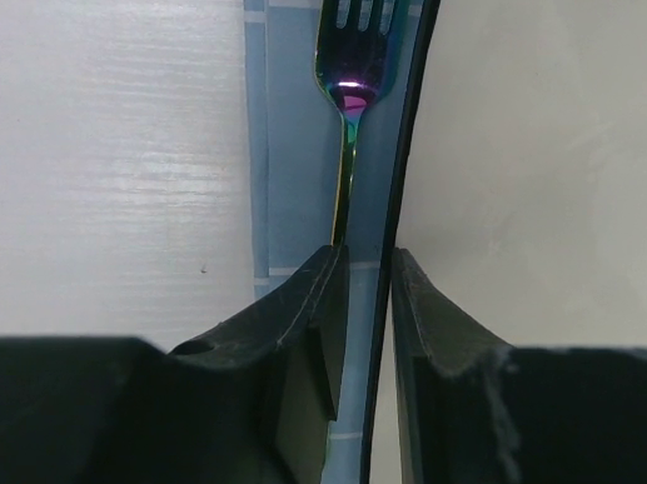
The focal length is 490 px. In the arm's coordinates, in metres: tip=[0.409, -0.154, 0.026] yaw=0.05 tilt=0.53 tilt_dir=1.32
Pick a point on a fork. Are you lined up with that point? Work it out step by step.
Fork: pixel (356, 58)
Where the gripper would land: (361, 232)
Offset right in the image ≈ -0.001 m
Offset up in the image ≈ 0.057 m
Image right, in the arm's axes = (cos(yaw), sin(yaw)) = (cos(0.05), sin(0.05)) = (0.999, 0.050)
Image up, in the arm's axes = (-sin(yaw), cos(yaw)) = (-0.050, 0.999)
Move = offset right · image right + offset up · image up = -0.001 · (0.999, 0.050) + 0.057 · (-0.050, 0.999) = (-0.004, 0.057) m
Goal = tip + move = (0.409, -0.154) + (-0.004, 0.057) = (0.405, -0.097) m
Length of the move = √((-0.004)² + 0.057²) = 0.057 m
Lined up (within 0.02 m)? 0.057 ≥ 0.02, so no
